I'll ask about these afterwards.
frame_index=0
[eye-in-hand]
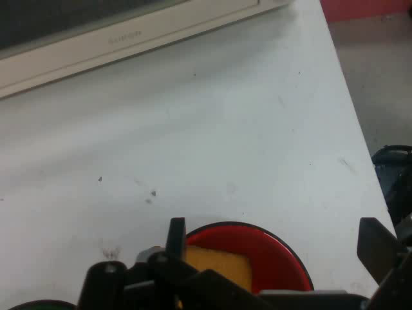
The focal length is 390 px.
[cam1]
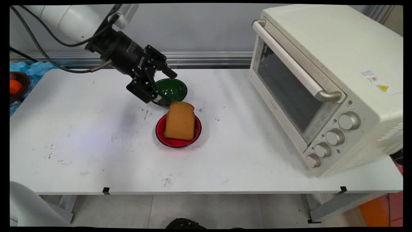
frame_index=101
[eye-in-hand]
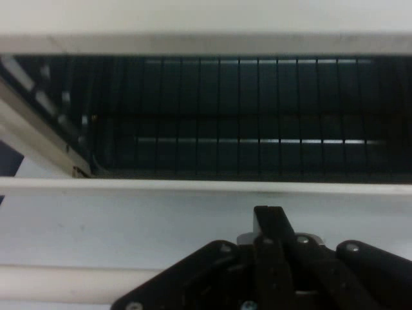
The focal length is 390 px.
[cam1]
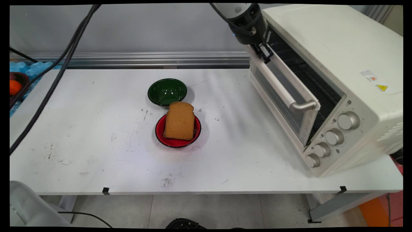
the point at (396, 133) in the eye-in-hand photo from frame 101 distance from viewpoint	45.2 cm
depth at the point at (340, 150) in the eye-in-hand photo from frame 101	45.2 cm
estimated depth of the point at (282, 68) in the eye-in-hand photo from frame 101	49.0 cm
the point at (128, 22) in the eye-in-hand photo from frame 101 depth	18.7 cm
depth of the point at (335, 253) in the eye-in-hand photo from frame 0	43.9 cm
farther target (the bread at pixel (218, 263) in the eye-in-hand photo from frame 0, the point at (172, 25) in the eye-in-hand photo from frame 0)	the point at (172, 25) in the eye-in-hand photo from frame 0
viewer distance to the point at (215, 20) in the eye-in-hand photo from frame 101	18.6 cm
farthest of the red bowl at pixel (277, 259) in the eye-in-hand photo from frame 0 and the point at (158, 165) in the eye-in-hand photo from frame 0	the point at (158, 165) in the eye-in-hand photo from frame 0
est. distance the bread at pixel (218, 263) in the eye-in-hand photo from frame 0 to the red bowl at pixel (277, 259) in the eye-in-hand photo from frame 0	6.0 cm
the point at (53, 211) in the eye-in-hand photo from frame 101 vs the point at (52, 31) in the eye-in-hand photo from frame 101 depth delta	28.8 cm
